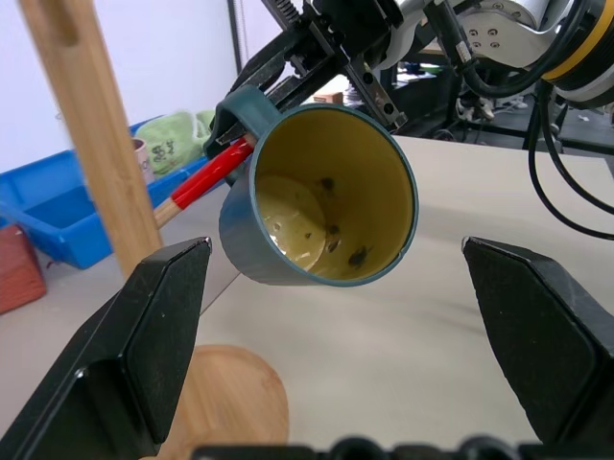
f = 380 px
depth of the spot at pixel (x=90, y=273)
Measure in meters.
=> Around 0.420 metres.
Is the spot at pixel (x=281, y=258) further away from the camera than the spot at pixel (x=541, y=387)?
=> Yes.
Of the spot at pixel (x=604, y=172) and the spot at pixel (x=510, y=280), which is a longer way from the camera?
=> The spot at pixel (x=604, y=172).
